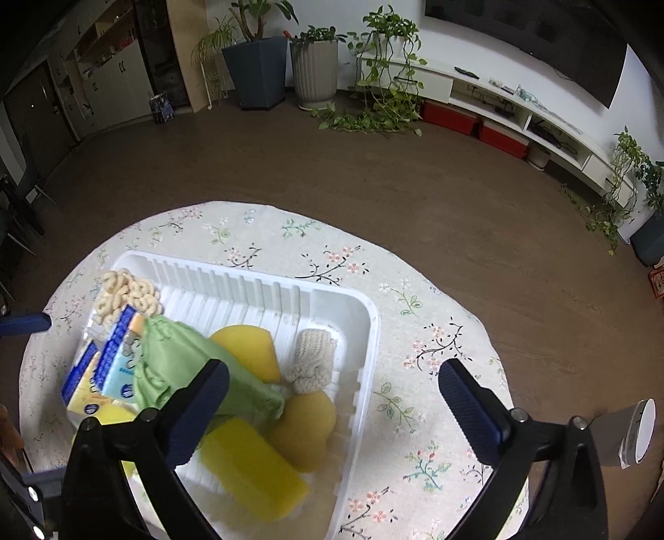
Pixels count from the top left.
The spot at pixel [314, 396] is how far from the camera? That's 15.1 centimetres.
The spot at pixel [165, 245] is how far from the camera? That's 24.3 centimetres.
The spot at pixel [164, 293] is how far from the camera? That's 21.7 centimetres.
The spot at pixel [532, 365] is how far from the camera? That's 61.1 centimetres.
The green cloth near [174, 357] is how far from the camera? That's 12.3 centimetres.
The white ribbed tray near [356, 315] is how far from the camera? That's 18.3 centimetres.
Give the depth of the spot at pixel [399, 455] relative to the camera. Its depth is about 15.3 centimetres.
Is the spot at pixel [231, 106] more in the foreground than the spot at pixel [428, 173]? Nope.
